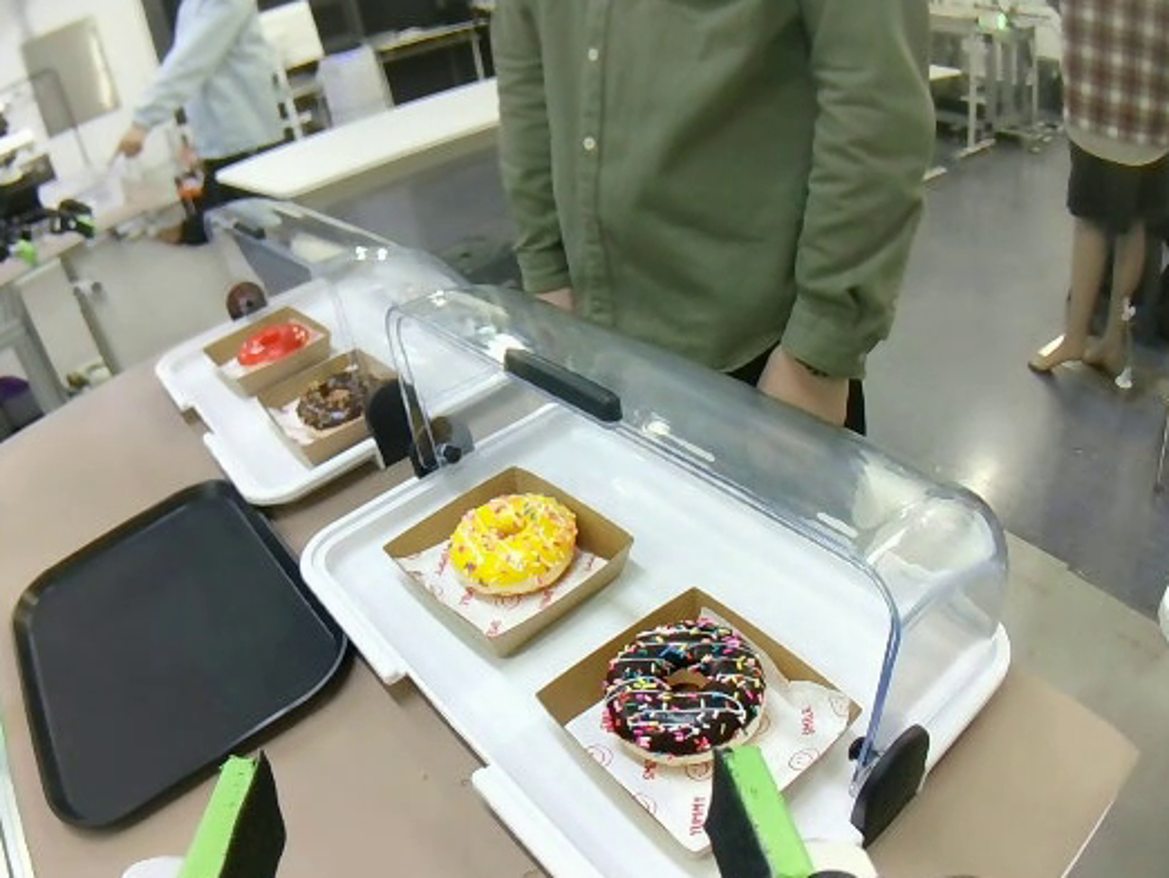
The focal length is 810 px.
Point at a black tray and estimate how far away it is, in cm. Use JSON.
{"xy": [173, 637], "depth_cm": 60.8}
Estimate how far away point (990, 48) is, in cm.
332.2
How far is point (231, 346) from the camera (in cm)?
100.2
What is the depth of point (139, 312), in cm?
346.5
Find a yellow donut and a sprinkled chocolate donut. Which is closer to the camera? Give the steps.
Yellow donut: at (511, 543), depth ~ 56.8 cm
Sprinkled chocolate donut: at (686, 686), depth ~ 44.0 cm
Comparison: 44.0 < 56.8
Closer to the camera: sprinkled chocolate donut
